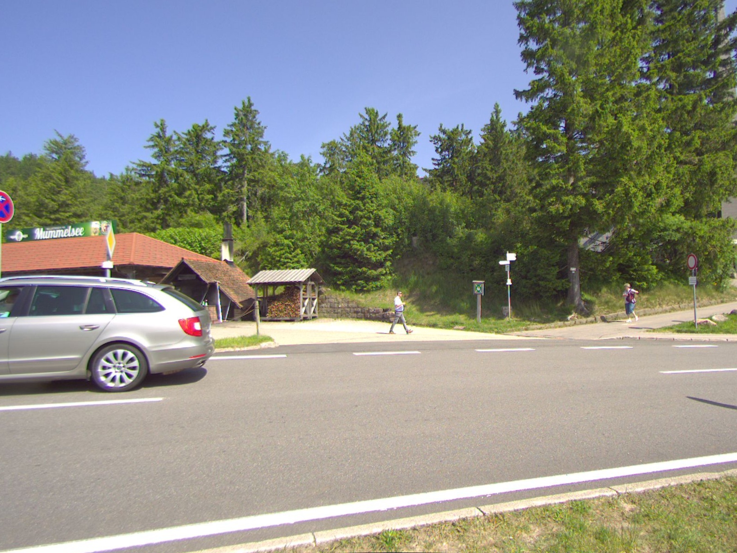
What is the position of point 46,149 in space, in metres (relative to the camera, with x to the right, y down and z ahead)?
(-41.14, -15.62, 61.09)

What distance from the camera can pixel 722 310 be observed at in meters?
18.3

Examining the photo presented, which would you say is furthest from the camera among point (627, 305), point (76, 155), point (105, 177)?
point (105, 177)

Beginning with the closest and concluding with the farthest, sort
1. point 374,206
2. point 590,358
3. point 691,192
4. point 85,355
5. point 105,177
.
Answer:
point 85,355 < point 590,358 < point 691,192 < point 374,206 < point 105,177

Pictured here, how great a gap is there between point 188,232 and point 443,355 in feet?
122

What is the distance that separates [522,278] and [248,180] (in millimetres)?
49768

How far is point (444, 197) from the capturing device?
30619mm

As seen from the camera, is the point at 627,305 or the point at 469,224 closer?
the point at 627,305

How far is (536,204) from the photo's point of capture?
20.0 meters

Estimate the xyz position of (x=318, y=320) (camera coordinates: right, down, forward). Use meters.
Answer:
(-2.68, 2.25, 24.69)

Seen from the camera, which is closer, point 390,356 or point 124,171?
point 390,356

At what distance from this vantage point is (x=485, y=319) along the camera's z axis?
68.1 ft

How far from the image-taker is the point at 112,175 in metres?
73.8

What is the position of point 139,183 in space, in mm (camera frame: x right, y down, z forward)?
(-30847, -12110, 63626)

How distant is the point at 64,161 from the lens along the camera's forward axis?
60536 millimetres

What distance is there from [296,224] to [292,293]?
11.7 metres

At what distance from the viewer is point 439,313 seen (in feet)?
76.0

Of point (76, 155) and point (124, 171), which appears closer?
point (76, 155)

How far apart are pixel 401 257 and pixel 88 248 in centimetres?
2013

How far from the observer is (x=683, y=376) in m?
6.94

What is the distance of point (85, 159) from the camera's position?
63169 millimetres

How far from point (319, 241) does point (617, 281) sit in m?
18.9

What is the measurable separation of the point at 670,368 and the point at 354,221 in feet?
75.5
